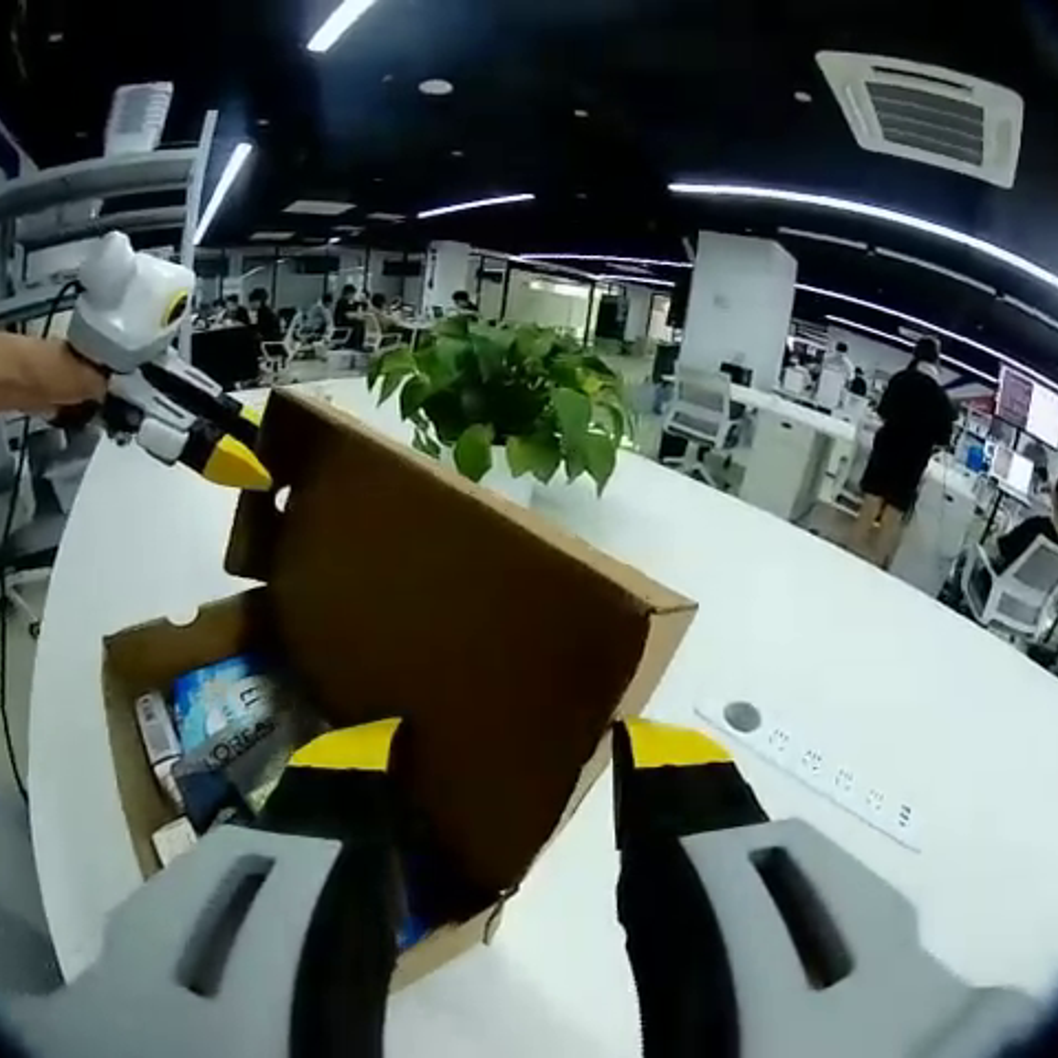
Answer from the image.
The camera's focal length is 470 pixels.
If a robot mixed up left and right and fetched what it thought was the right one of the socket strip and the potted green plant in this image, which would it bring, the potted green plant or the socket strip?
The potted green plant.
Counting the potted green plant and the socket strip, how many lie further left in the image than the socket strip: one or none?
One.
Using screen coordinates where y increases downward, is the dy needed to move a cursor from the potted green plant to the socket strip positive or negative?
Positive.
